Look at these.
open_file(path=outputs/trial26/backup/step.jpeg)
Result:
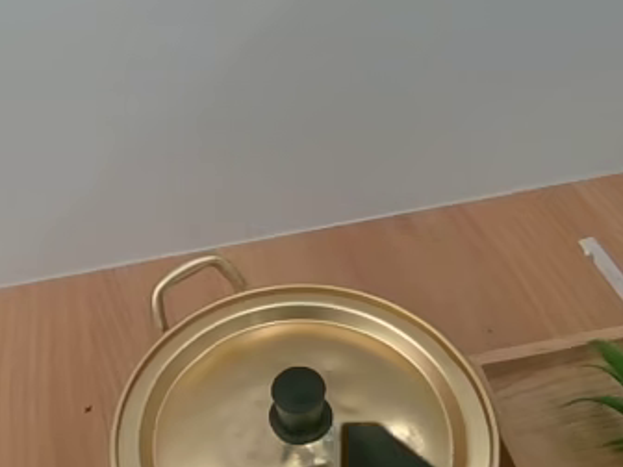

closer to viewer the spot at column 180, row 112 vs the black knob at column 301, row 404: The black knob at column 301, row 404
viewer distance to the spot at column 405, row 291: 48.0 cm
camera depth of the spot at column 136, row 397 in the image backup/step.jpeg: 33.2 cm
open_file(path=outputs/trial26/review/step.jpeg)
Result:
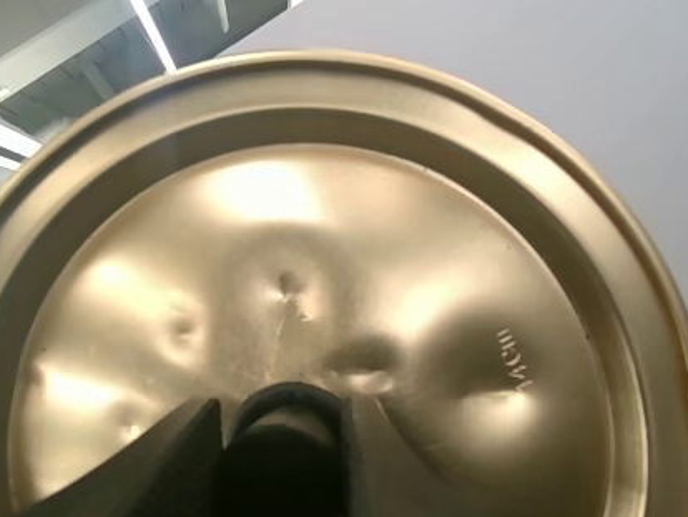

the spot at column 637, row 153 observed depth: 48.6 cm
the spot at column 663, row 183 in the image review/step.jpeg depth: 49.0 cm
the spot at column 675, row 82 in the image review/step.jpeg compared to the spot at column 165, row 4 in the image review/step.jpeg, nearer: The spot at column 675, row 82 in the image review/step.jpeg
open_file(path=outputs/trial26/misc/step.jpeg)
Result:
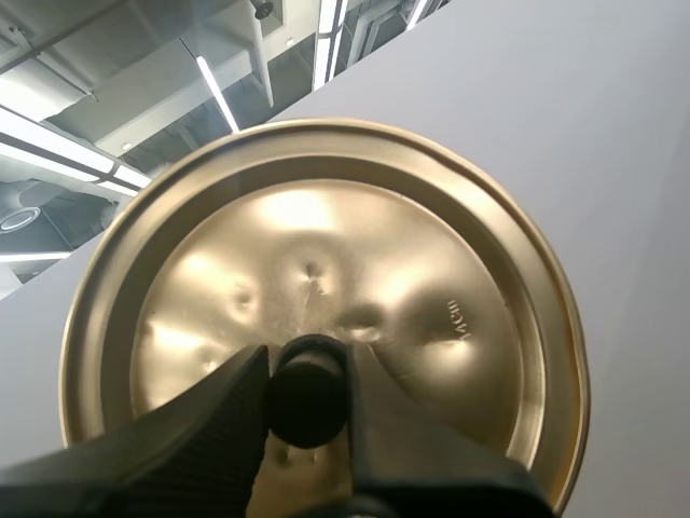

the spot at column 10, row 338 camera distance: 39.0 cm
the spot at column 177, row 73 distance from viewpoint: 180.6 cm
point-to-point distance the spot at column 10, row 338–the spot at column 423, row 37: 53.5 cm
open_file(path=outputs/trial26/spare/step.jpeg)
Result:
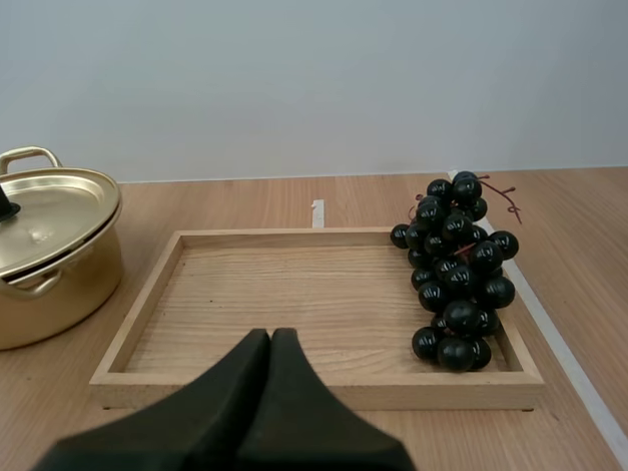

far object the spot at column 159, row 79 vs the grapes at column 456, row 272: The spot at column 159, row 79
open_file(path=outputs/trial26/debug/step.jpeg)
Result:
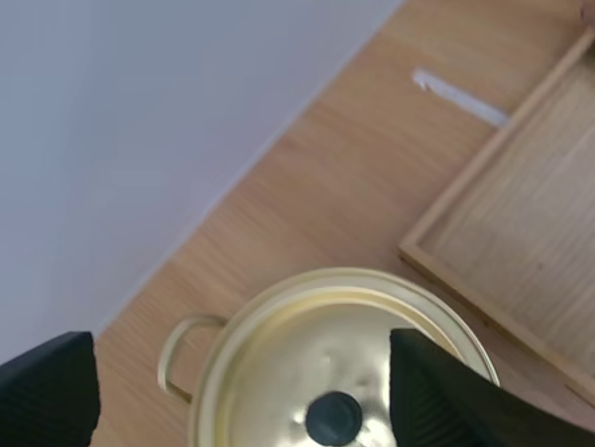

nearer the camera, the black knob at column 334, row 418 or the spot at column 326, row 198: The black knob at column 334, row 418
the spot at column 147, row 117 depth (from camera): 32.0 cm
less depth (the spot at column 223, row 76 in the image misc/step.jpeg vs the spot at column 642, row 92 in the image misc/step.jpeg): The spot at column 642, row 92 in the image misc/step.jpeg
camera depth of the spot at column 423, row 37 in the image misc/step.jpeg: 49.4 cm
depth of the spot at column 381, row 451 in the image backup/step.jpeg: 10.1 cm
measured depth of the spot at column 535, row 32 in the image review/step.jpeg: 49.1 cm
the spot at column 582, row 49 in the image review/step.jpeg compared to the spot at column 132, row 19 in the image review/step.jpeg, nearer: The spot at column 582, row 49 in the image review/step.jpeg
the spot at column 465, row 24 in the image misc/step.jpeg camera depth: 50.1 cm
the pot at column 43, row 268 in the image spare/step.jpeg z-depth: 24.9 cm
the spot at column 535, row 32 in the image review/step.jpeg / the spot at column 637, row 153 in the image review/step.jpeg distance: 12.0 cm
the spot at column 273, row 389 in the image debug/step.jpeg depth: 32.6 cm
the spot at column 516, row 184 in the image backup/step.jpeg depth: 54.9 cm
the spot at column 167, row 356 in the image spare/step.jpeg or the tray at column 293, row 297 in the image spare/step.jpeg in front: The spot at column 167, row 356 in the image spare/step.jpeg
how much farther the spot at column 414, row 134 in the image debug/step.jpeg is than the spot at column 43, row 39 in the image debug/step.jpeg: 20.8 cm
